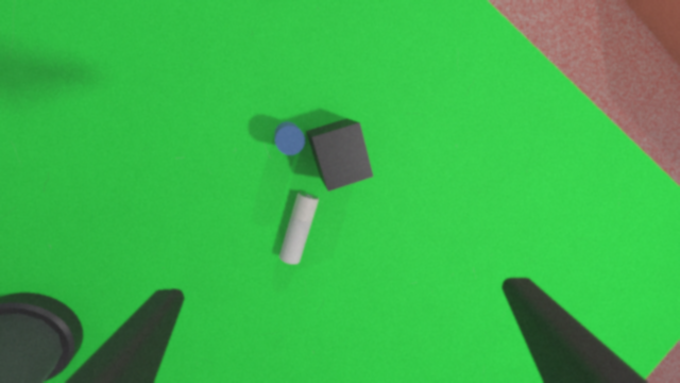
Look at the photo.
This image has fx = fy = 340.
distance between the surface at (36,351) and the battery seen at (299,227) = 0.24m
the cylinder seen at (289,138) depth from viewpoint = 0.29m
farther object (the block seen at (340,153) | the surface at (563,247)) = the surface at (563,247)
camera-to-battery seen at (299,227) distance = 0.33m
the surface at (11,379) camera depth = 0.26m
